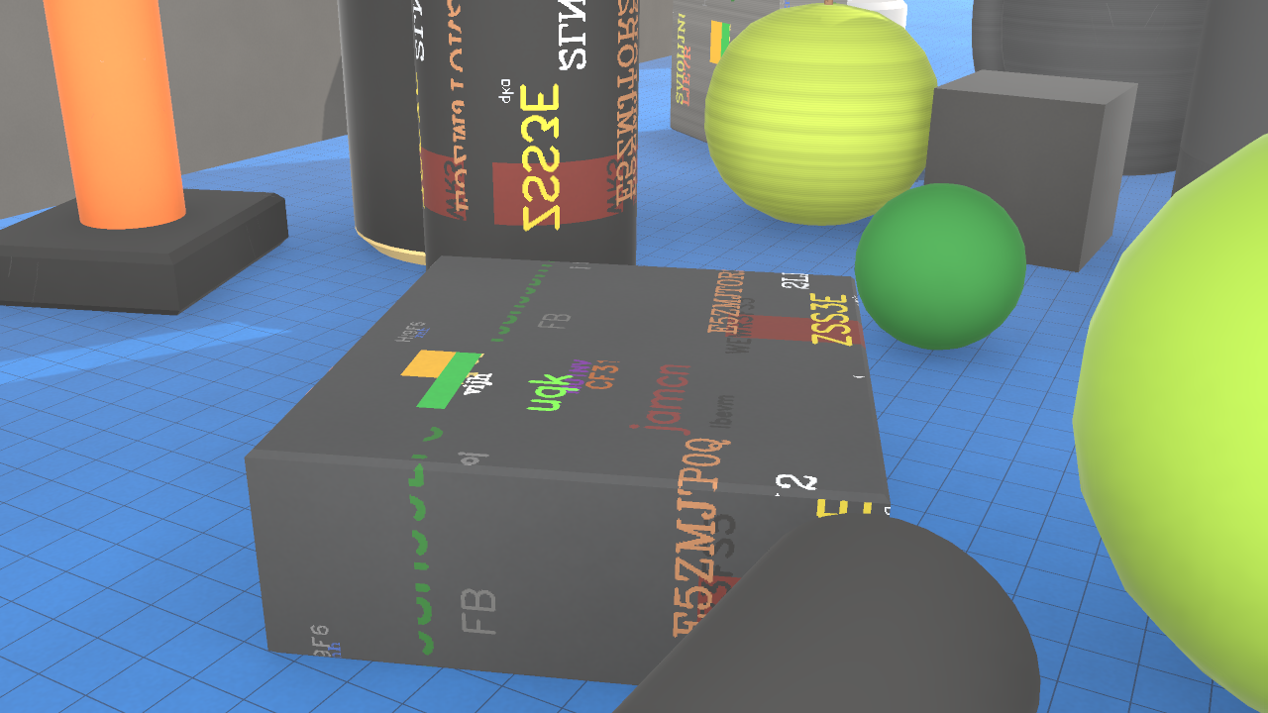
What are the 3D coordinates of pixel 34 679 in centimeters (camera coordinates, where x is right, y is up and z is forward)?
(-7.5, -4.1, 14.6)

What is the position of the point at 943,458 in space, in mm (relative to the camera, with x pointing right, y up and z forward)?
(55, -18, 207)

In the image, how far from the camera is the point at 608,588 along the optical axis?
0.462ft

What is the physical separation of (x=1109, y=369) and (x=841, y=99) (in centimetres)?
19.4

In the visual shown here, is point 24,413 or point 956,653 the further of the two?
point 24,413

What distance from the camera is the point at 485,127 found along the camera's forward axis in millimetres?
227

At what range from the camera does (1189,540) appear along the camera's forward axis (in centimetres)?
12.1

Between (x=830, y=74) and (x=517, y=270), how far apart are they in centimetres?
14.2

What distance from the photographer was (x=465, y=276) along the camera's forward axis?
0.205 m

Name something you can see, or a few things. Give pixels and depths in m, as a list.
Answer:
- ball (940, 266): 0.235 m

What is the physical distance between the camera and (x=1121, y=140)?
12.85 inches

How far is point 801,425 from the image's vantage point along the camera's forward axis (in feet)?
0.490

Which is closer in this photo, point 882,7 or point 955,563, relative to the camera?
point 955,563

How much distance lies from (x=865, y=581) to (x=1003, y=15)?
1.213ft

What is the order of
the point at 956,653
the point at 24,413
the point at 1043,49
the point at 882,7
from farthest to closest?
the point at 882,7 > the point at 1043,49 > the point at 24,413 > the point at 956,653

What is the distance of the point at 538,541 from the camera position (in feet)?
0.458

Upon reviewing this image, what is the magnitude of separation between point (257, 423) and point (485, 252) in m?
0.056

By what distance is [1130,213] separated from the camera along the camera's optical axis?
371 millimetres
